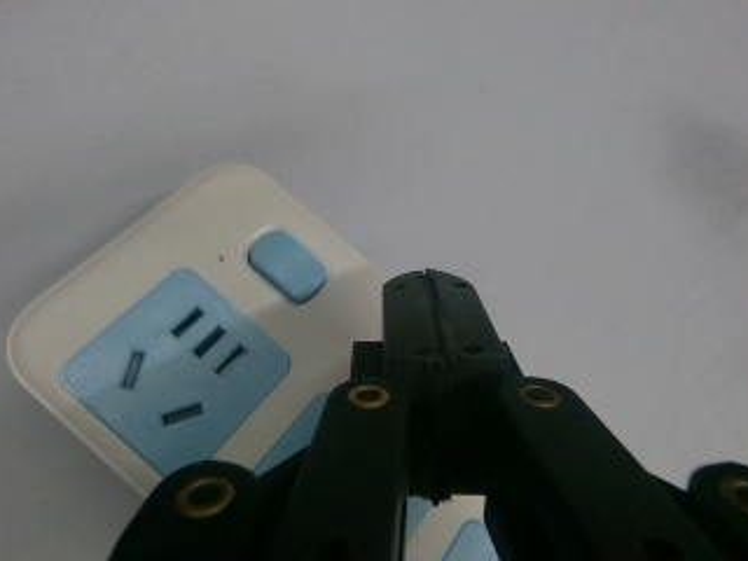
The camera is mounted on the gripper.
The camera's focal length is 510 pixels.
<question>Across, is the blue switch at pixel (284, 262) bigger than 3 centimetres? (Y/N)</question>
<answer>N</answer>
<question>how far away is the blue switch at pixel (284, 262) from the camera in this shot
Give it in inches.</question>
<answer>About 4.7 inches from the camera.</answer>
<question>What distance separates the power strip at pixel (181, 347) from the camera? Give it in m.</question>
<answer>Its depth is about 0.107 metres.</answer>
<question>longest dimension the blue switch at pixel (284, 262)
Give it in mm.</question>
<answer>Looks like 19 millimetres.</answer>
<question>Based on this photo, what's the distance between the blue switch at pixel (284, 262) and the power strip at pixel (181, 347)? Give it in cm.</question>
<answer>That's roughly 3.0 centimetres.</answer>
